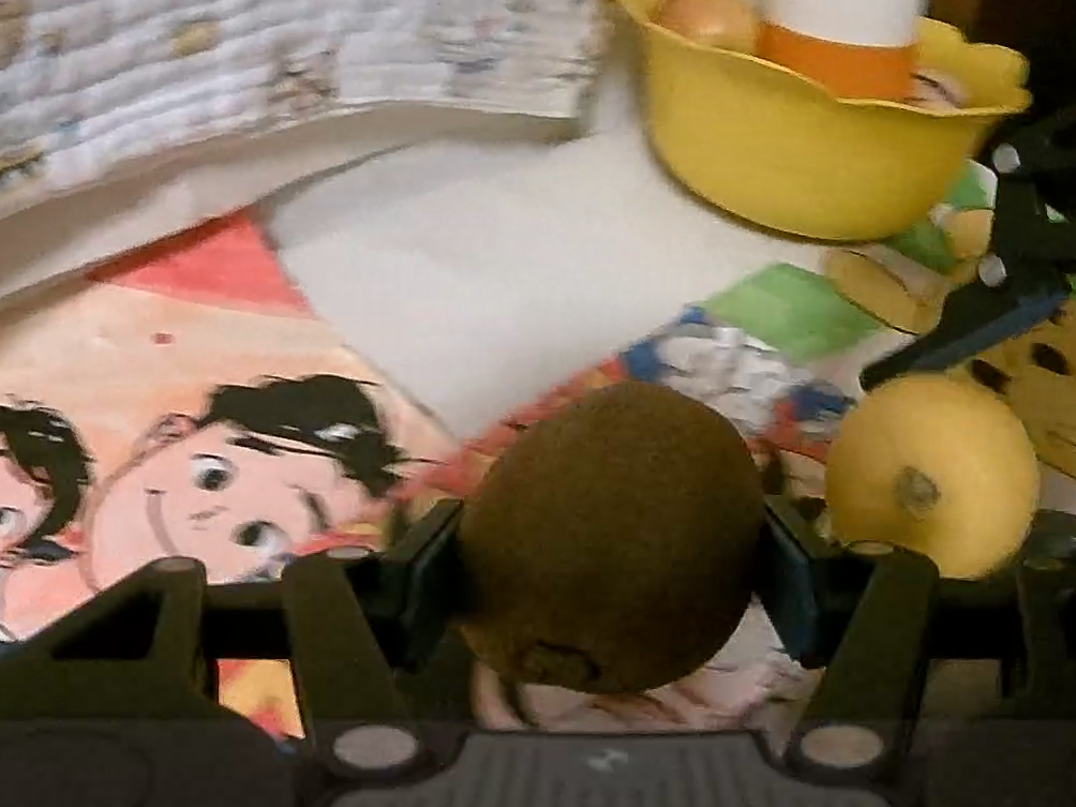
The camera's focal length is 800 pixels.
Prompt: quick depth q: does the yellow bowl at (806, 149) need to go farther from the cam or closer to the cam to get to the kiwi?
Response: closer

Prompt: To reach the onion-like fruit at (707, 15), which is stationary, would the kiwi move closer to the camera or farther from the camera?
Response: farther

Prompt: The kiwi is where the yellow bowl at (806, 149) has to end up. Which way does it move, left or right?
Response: left

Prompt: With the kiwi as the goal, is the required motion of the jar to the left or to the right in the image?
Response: left

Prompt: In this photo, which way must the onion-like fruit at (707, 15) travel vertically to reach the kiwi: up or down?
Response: down

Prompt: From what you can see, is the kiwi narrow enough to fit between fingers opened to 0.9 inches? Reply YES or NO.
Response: NO

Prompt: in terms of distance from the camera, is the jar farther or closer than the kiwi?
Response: farther

